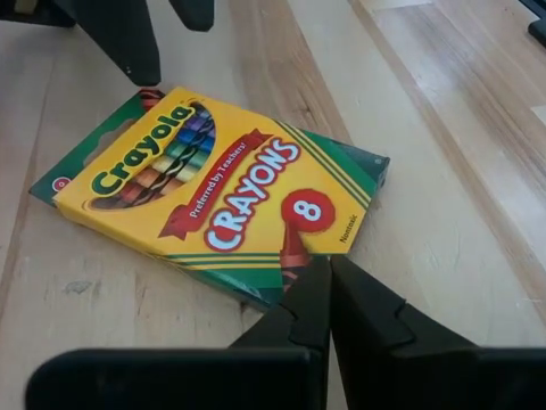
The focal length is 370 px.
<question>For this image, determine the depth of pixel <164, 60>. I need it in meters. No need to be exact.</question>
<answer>About 0.18 m.</answer>
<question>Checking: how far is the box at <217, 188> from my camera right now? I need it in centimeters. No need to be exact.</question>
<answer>About 13 cm.</answer>
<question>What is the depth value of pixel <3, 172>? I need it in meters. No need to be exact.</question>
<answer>About 0.15 m.</answer>
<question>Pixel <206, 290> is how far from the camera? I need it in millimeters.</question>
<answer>About 115 mm.</answer>
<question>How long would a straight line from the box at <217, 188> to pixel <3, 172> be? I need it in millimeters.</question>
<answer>About 84 mm.</answer>
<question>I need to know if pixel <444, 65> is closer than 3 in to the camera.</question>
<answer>No.</answer>
